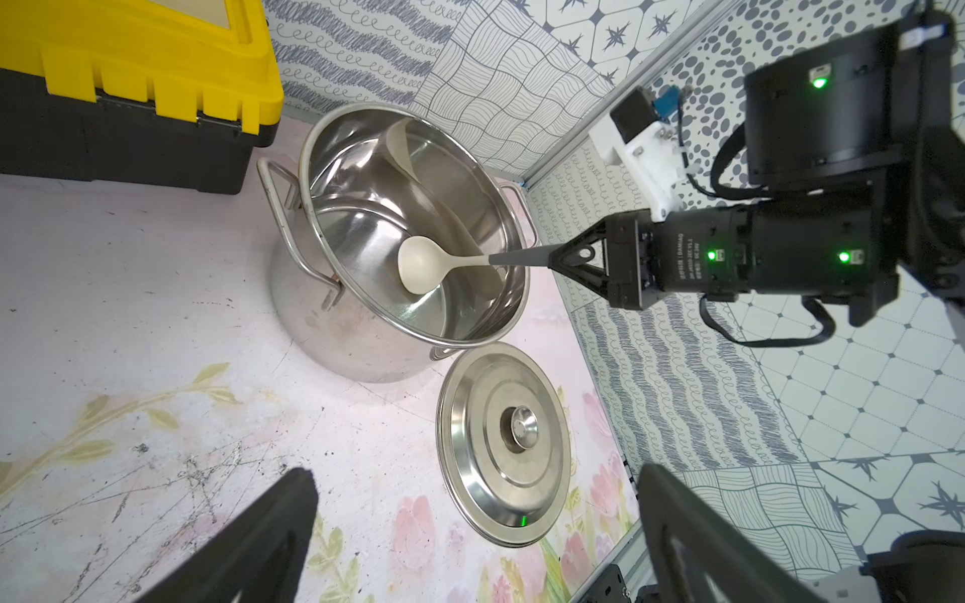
offset from gripper axis to the pot seen at x=387, y=183 (cm; positive means right and down):
(-12, 0)
remaining end effector advance to the pot seen at x=387, y=183 (cm):
42
L/R of the spoon seen at x=427, y=262 w.r.t. gripper:
left
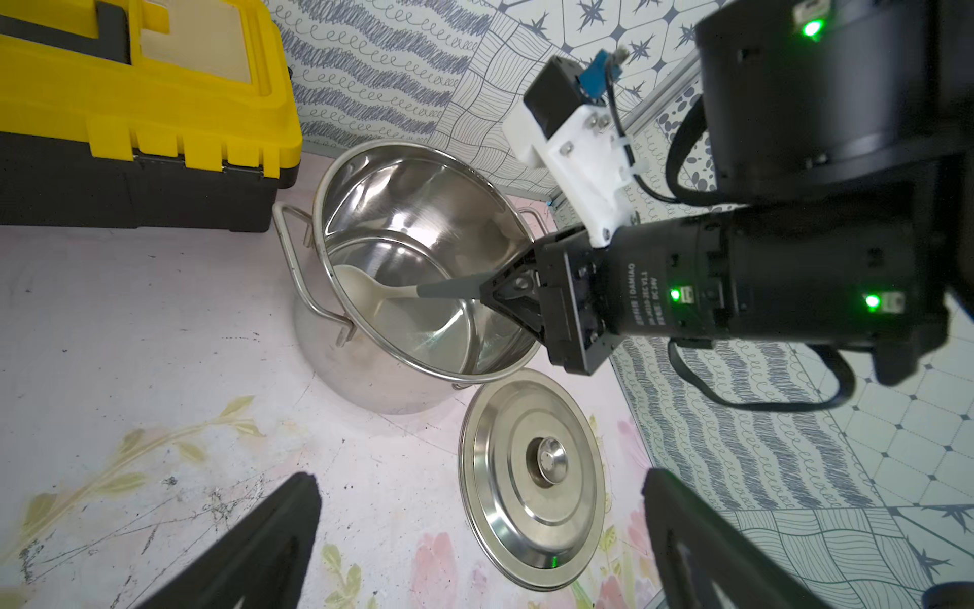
remaining end effector advance to the lid seen at x=532, y=483 (cm):
24
L/R of the lid seen at x=532, y=483 w.r.t. gripper:
right
